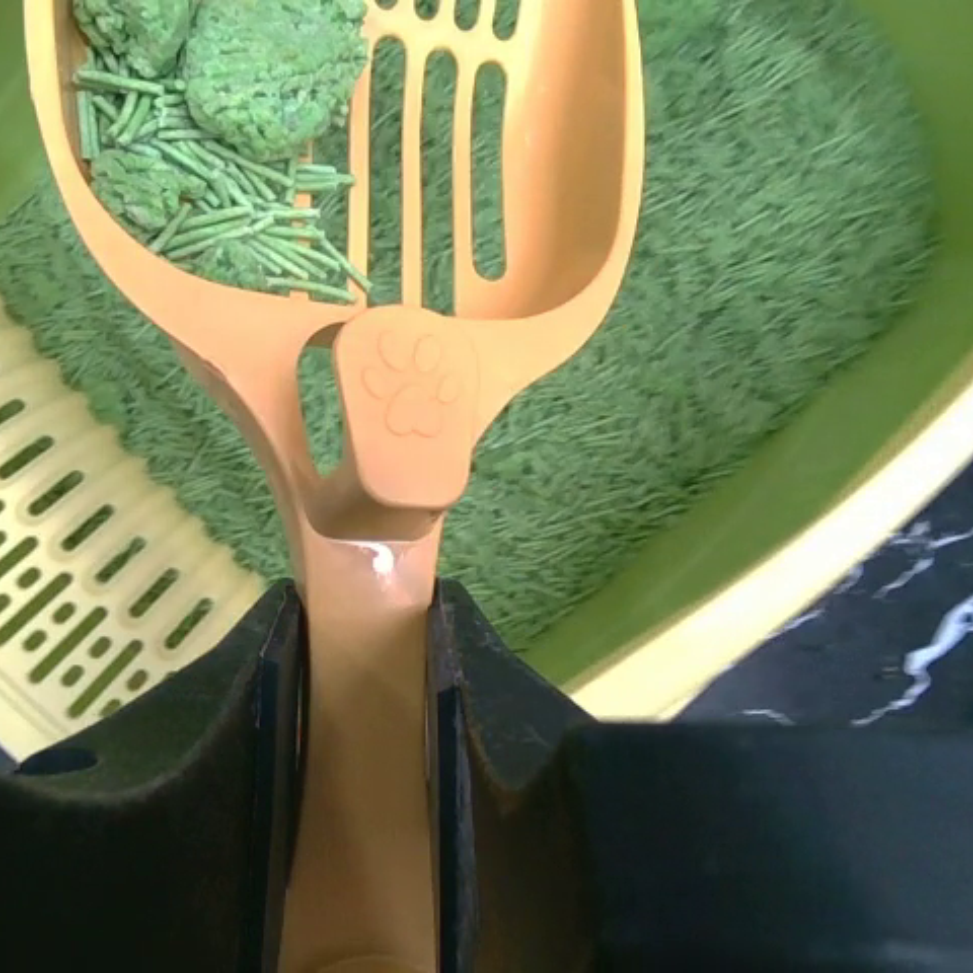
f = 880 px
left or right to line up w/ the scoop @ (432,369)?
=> right
